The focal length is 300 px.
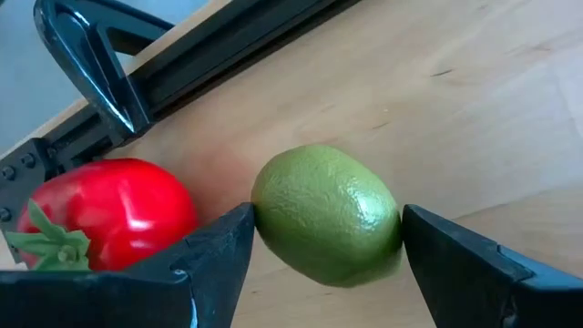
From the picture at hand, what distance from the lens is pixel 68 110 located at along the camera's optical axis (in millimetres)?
157

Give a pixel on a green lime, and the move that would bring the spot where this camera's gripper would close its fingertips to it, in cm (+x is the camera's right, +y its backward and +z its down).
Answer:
(326, 214), offset (0.1, 1.1, -0.3)

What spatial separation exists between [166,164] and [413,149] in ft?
0.43

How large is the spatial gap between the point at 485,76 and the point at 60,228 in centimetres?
17.1

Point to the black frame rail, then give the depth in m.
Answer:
(228,59), 0.130 m

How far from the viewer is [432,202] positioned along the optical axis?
12.7 cm

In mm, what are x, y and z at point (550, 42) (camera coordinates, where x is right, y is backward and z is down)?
(93, -106, -45)

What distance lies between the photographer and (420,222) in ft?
0.29

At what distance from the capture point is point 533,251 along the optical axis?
4.63 inches

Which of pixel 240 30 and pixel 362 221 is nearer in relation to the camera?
pixel 362 221

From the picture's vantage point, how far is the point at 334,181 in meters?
0.10

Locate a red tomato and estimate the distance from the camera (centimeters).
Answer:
(105,214), 11.1 centimeters

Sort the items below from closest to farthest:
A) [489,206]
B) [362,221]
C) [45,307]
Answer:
[45,307]
[362,221]
[489,206]

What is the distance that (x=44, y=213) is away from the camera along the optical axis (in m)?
0.11

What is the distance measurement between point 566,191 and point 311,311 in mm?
122

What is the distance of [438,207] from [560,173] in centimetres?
4.5

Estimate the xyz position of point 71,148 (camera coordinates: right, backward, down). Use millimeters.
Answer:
(-122, -159, -10)

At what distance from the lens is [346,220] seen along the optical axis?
0.10 metres

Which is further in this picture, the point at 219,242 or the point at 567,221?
the point at 567,221

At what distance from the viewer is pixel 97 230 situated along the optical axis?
109 mm
